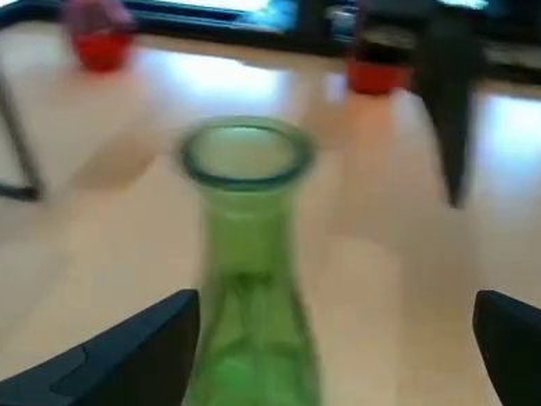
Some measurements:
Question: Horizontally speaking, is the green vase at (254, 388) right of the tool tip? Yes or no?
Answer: No

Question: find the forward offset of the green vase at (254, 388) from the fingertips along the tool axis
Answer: 5.3 cm

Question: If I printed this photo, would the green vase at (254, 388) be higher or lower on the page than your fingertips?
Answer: Lower

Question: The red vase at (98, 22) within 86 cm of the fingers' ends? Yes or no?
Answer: Yes

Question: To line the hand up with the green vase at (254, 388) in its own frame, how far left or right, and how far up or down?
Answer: Left 2.6 cm, then down 6.8 cm

